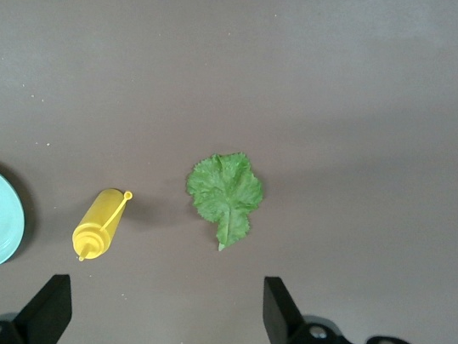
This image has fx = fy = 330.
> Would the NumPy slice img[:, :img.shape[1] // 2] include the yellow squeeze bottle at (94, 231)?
Yes
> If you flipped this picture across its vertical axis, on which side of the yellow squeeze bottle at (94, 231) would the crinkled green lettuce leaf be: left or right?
Left
